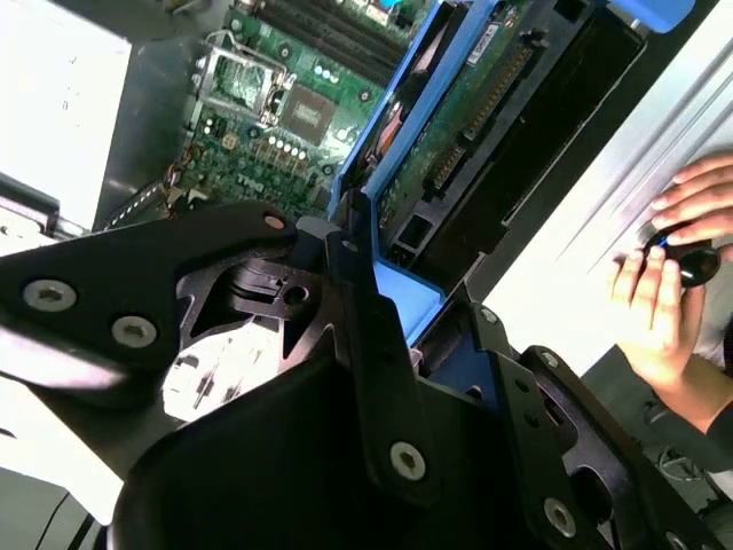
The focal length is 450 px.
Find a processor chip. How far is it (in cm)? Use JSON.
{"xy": [309, 111], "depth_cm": 39.6}
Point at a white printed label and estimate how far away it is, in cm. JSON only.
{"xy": [485, 40], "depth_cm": 12.4}
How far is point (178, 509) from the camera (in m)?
0.05
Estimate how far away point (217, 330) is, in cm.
10.4
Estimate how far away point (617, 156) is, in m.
0.43
